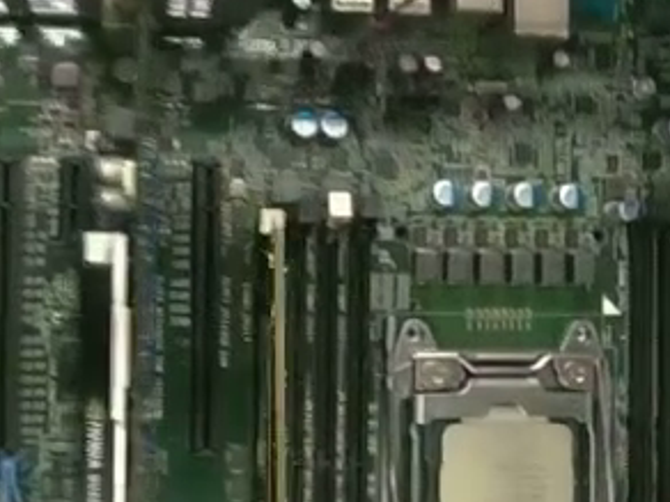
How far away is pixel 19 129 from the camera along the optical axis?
27.2cm

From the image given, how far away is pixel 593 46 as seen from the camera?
311 mm

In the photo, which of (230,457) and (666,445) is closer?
(230,457)

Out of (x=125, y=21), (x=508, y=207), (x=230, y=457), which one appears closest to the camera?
(x=125, y=21)

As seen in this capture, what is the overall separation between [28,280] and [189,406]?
0.063m

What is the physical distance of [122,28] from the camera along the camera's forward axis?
272mm

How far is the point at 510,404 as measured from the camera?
0.295 meters

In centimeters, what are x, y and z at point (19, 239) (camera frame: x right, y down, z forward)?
(-9.7, -0.3, 26.9)

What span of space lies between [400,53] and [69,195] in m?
0.114

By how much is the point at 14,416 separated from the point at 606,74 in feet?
0.724

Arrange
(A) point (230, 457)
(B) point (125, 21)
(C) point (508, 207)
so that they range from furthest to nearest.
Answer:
(C) point (508, 207) > (A) point (230, 457) > (B) point (125, 21)

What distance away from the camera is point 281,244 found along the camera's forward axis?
0.271 metres

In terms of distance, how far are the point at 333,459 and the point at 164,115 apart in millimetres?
121

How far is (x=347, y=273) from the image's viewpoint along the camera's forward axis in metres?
0.289

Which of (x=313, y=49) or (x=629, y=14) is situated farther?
(x=629, y=14)

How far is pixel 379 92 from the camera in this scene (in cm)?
29.5

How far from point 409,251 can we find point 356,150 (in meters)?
0.036

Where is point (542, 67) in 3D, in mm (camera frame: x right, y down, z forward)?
(67, -60, 306)

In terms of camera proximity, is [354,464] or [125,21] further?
[354,464]

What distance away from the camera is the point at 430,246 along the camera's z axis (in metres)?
0.297

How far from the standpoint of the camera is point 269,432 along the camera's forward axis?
28.1 cm

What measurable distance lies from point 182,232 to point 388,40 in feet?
0.298

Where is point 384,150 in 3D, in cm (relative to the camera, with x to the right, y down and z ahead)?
(1.5, -3.2, 29.5)
